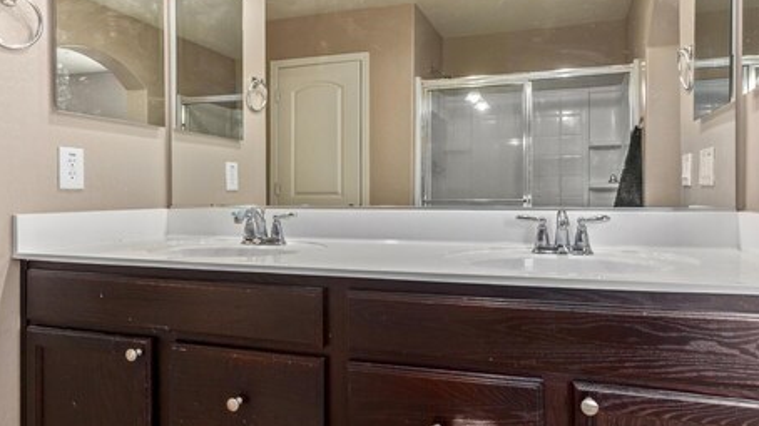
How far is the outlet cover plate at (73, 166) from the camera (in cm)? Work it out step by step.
Endpoints: (71, 147), (71, 190)
True size: about 12.7 cm
Size in the image = 190 - 147 = 43 px
Focal length: about 530 px
Distance = focal length * true size / size in the image = 530 * 12.7 / 43 = 156.5 cm
